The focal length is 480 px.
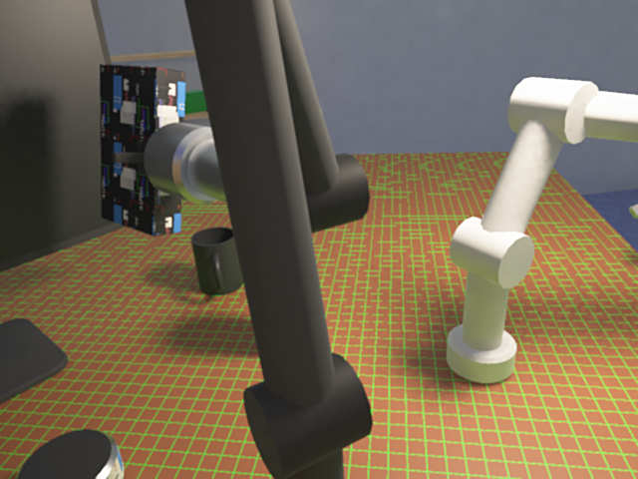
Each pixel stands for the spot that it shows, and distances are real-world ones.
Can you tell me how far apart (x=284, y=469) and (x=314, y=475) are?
0.033m

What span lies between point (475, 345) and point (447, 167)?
80.2cm

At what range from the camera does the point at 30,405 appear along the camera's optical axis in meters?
0.549

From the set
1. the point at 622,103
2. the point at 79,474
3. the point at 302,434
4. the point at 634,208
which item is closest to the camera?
the point at 302,434

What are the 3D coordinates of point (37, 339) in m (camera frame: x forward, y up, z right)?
(0.647, -0.134, -0.376)

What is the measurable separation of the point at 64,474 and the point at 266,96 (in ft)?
1.274

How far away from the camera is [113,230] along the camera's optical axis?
68.8 cm

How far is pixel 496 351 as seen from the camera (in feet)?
1.752

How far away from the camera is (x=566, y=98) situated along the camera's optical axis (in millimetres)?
450

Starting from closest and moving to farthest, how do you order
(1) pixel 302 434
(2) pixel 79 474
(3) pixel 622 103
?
(1) pixel 302 434
(2) pixel 79 474
(3) pixel 622 103

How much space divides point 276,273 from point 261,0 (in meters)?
0.125

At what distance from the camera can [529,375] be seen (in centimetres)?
54.7

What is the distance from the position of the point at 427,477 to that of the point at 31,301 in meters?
0.645

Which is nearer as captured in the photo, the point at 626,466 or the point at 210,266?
the point at 626,466

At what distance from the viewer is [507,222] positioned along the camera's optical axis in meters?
0.482

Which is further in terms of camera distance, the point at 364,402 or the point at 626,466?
the point at 626,466

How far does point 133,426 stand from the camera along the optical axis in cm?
51.1

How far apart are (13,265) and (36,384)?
14.8cm

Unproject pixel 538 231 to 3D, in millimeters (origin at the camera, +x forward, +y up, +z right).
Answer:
(885, 15, 402)

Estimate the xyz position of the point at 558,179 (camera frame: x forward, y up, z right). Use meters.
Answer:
(1.130, 0.141, 0.560)

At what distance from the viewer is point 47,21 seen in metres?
0.564

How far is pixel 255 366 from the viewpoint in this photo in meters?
0.587
